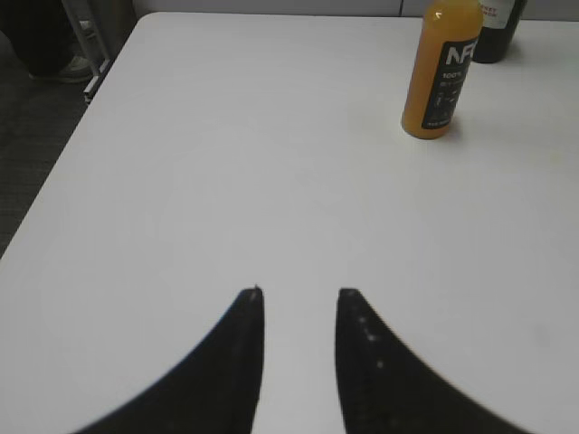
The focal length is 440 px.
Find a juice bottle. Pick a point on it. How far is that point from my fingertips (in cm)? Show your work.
Where the fingertips would meet: pixel (300, 324), depth ≈ 12.0 cm
Juice bottle: pixel (453, 22), depth ≈ 40.8 cm
Forward = object depth − fingertip depth = 40.8 − 12.0 = 28.8 cm
Right of the fingertips ≈ 14.5 cm
Down from the fingertips ≈ -19.9 cm
Straight-line distance = √(forward² + right² + down²) = √(28.8² + 14.5² + (-19.9)²) = 37.9 cm
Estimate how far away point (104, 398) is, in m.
0.331
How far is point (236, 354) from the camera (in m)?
0.084
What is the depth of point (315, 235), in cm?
42.1
